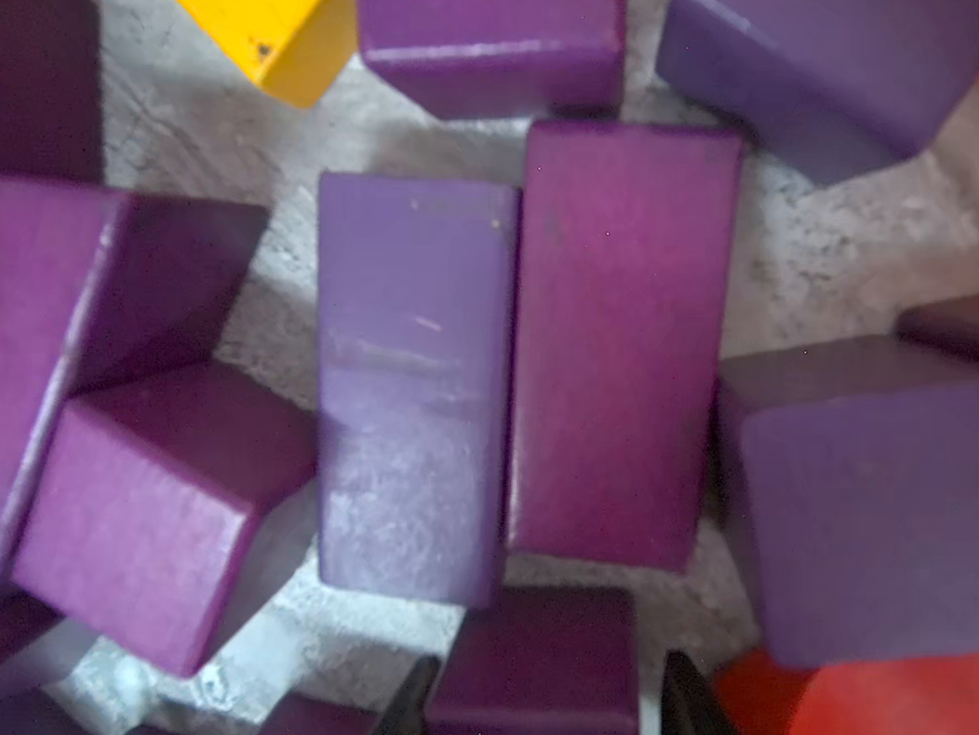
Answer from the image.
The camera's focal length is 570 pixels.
Q1. need width of the cube seen at x=417, y=242
Tell me briefly.
A1. The width across the cube seen at x=417, y=242 works out to 1.1 inches.

Q2. How long is the cube seen at x=417, y=242 physically? Tell me briefly.
A2. From one end to the other, the cube seen at x=417, y=242 is roughly 2.3 inches.

Q3. Find the distance between the cube seen at x=417, y=242 and the camera. Tell me briefly.
A3. In this image, the depth of the cube seen at x=417, y=242 is roughly 3.1 inches.

